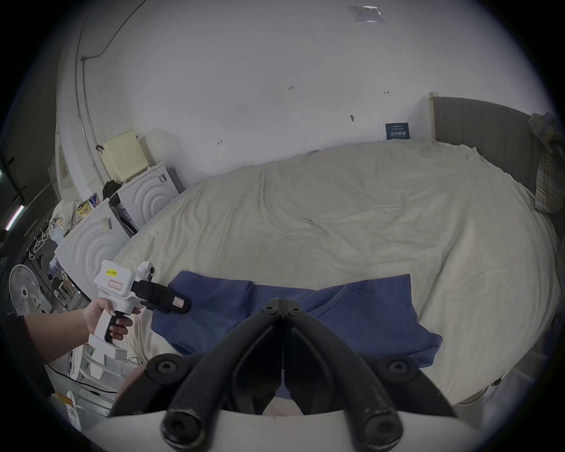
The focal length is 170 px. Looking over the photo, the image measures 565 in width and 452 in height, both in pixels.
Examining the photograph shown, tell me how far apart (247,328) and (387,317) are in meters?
0.204

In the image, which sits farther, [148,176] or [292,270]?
[148,176]

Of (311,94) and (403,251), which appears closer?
(403,251)

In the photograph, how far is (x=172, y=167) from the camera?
136.8cm

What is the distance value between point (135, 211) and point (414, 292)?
150.7 centimetres

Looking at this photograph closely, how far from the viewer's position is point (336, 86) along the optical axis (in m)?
0.756

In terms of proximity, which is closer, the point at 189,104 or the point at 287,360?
the point at 287,360

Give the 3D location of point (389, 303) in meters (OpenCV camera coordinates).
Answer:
(0.152, 0.110, 0.190)

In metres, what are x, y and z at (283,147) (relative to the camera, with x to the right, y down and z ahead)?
(0.008, -0.548, 1.083)

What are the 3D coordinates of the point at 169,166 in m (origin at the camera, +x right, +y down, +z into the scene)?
(-1.131, -0.604, 1.362)

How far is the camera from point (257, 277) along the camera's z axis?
310mm

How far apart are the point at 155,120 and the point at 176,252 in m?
1.503

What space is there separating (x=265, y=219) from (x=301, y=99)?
35.18 inches

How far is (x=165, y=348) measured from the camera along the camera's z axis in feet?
0.744

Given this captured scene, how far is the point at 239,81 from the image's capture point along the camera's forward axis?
2.728ft

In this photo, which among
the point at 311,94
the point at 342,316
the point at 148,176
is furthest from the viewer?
the point at 148,176

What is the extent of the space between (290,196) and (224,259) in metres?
0.282

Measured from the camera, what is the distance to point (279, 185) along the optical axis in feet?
2.062

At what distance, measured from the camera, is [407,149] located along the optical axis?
0.607 meters

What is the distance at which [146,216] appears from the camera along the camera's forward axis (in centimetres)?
102.0

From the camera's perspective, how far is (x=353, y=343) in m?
0.165

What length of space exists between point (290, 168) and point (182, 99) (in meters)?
1.138

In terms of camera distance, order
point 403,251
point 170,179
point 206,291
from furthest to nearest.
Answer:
point 170,179 > point 206,291 > point 403,251
